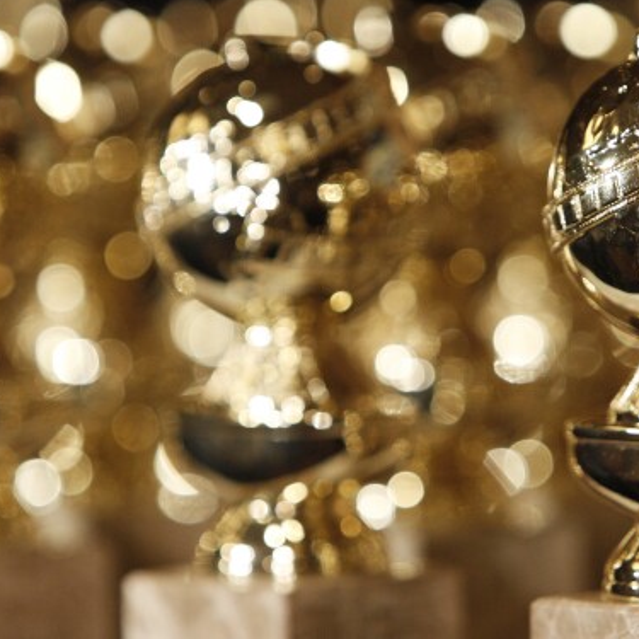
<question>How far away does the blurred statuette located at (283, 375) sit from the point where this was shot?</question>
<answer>1.007 m</answer>
